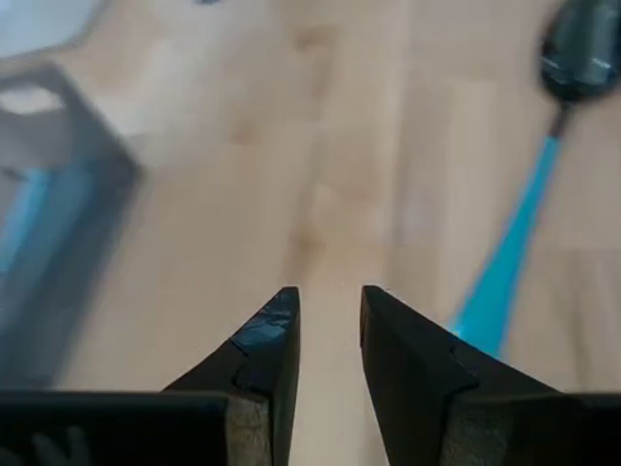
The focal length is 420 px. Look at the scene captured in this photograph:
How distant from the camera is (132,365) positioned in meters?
0.215

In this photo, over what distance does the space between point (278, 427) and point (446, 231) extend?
14.6cm

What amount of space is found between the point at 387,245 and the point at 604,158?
3.88 inches

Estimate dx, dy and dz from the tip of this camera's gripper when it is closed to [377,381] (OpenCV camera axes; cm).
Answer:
(1.0, 1.1, -2.1)

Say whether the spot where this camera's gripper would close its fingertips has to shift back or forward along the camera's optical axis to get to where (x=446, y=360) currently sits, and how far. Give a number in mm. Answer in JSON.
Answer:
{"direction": "back", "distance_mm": 42}

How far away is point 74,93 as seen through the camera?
0.804ft

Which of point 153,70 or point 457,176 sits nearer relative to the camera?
point 457,176

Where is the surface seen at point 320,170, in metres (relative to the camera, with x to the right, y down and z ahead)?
(0.005, -0.035, 0.237)

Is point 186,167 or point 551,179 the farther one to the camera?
point 186,167

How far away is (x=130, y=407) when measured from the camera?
0.034m

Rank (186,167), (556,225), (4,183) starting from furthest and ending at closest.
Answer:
1. (4,183)
2. (186,167)
3. (556,225)

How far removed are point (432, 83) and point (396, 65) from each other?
0.029m

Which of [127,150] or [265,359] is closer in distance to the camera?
[265,359]

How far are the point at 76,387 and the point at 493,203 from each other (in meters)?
0.234

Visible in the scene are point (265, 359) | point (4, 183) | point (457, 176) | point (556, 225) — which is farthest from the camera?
point (4, 183)

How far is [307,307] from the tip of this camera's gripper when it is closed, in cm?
9.0

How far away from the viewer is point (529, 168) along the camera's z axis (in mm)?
195

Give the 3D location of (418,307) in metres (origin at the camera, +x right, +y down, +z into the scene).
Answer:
(0.046, 0.032, 0.181)

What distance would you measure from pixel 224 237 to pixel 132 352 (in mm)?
80

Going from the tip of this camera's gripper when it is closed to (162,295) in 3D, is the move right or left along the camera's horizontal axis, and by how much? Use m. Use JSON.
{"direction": "left", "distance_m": 0.087}

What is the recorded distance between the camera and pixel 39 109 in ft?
0.905

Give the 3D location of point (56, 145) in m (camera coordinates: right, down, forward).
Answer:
(-0.191, -0.066, 0.303)

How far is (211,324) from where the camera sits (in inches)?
8.34

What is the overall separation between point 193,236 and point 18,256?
0.136 m

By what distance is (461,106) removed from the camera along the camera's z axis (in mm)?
225

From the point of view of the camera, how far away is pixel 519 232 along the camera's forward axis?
0.180m

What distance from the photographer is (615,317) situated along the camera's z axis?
156mm
